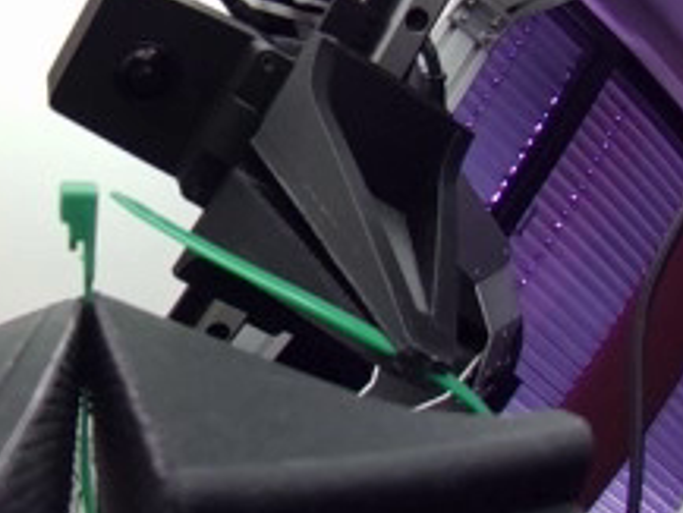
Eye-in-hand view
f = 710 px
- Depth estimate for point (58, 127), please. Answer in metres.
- 0.764 m
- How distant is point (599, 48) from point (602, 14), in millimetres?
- 220 mm
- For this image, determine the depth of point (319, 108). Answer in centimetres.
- 15.1 cm
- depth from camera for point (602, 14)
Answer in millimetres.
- 2527 mm
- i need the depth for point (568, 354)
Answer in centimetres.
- 289.4 cm
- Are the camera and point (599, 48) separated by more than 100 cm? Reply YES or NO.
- YES
